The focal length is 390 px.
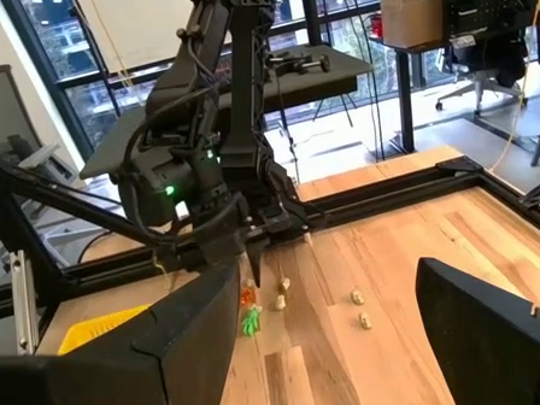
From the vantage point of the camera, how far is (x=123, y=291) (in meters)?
0.63

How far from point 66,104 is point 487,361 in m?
3.79

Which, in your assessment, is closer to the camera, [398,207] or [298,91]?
[398,207]

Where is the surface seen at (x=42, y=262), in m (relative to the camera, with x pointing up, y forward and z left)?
(-0.091, 0.614, 0.344)

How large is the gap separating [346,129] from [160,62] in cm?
155.2

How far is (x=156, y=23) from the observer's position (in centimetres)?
280.0

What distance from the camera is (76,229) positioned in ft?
8.34

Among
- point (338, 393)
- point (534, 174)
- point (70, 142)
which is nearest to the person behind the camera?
point (338, 393)

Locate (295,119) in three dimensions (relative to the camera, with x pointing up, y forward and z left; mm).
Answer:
(755, 3575, -246)

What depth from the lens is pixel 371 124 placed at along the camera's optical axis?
10.730 feet

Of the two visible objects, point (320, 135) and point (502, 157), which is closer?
point (502, 157)

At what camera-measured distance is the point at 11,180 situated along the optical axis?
0.56 metres

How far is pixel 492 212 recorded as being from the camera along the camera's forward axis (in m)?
0.58

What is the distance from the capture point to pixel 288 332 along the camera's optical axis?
47.5cm

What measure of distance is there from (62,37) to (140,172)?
3.34 meters

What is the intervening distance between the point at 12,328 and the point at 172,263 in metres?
0.32

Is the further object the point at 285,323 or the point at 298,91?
the point at 298,91

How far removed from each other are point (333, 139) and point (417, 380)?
290.4 centimetres

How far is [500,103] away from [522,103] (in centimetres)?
29.2

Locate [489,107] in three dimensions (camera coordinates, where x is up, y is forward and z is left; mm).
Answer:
(786, 3111, -1826)

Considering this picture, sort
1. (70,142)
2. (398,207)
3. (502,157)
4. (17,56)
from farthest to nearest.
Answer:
(70,142)
(17,56)
(502,157)
(398,207)

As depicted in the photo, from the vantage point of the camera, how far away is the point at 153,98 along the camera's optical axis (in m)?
0.45

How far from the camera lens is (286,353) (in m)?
0.45
